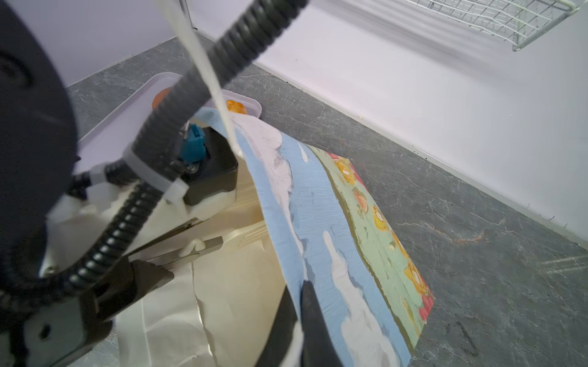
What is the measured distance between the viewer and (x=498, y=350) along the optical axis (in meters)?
0.304

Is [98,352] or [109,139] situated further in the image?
[109,139]

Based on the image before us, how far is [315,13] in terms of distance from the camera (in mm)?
445

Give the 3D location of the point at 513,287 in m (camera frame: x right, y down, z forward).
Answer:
(0.372, 0.180, 0.355)

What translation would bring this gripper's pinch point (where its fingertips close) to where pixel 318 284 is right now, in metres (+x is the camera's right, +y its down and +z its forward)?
(0.017, 0.028, 0.065)

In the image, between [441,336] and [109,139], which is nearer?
[441,336]

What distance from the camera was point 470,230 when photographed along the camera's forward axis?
0.400 meters

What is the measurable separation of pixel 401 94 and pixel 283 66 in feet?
1.020

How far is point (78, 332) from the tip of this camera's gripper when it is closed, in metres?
0.103

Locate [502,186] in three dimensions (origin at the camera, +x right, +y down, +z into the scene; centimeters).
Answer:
(46.0, 2.1, 46.1)

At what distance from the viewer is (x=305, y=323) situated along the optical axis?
0.068 m

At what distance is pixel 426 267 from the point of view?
13.88 inches

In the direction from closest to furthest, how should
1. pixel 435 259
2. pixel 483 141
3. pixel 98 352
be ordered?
pixel 98 352
pixel 435 259
pixel 483 141

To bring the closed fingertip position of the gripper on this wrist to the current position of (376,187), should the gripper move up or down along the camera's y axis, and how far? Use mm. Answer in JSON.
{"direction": "up", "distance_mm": 29}

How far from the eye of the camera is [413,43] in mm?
390

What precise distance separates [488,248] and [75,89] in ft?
2.953

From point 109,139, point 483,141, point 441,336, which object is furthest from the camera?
point 483,141

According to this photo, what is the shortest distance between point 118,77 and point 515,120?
2.760 ft

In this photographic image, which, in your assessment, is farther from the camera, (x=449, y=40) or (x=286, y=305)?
(x=449, y=40)

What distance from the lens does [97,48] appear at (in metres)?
0.518

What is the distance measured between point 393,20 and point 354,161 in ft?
0.841

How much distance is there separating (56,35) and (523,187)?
1063mm

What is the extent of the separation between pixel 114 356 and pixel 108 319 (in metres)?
0.220

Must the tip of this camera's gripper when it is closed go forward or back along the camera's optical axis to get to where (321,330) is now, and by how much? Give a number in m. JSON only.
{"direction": "back", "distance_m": 0.028}

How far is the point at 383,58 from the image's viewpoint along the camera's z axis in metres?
0.430

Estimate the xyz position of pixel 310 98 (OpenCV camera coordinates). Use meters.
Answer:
(0.035, -0.190, 0.532)

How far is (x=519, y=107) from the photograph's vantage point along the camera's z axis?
366mm
